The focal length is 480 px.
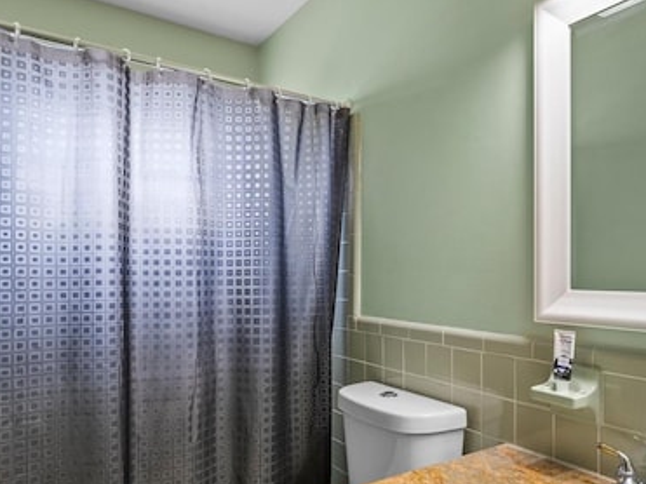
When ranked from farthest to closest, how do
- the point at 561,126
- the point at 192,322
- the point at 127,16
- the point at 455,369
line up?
the point at 127,16, the point at 192,322, the point at 455,369, the point at 561,126

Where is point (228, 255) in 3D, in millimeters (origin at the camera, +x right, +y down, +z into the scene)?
(-307, 51, 1660)

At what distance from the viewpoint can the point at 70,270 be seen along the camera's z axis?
143 centimetres

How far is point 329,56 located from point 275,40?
0.56 meters

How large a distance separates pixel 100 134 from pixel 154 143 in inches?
5.9

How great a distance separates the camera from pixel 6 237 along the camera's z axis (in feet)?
4.50

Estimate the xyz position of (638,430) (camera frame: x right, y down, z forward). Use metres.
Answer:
(0.64, 0.38, 0.89)

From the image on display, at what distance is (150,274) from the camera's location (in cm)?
153

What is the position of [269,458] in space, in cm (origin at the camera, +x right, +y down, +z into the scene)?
(-18, 76, 166)

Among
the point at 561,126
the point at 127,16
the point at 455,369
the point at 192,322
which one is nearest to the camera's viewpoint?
the point at 561,126

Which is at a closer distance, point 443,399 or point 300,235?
point 443,399

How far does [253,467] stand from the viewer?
5.35 ft

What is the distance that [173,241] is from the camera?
1.57 metres

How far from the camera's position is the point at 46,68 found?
146 centimetres

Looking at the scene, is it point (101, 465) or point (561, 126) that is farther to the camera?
point (101, 465)

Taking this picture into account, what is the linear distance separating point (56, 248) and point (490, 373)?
48.7 inches

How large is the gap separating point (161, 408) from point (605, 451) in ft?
4.09

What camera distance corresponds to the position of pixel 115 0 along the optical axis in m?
2.32

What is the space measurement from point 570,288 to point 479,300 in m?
0.28

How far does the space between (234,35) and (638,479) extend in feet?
8.24

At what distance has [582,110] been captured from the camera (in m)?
1.07

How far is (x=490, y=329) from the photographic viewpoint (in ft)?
4.11

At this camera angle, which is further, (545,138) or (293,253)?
(293,253)
